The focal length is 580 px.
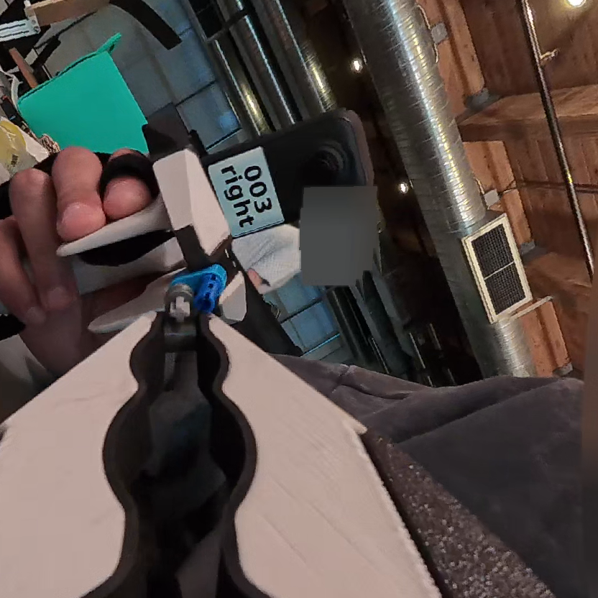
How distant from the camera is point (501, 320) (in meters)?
4.41

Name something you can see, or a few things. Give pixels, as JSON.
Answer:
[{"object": "small grey pin", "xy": [178, 304]}]

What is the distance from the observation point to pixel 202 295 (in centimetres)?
15.0

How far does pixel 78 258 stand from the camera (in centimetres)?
23.9

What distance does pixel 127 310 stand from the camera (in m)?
0.21
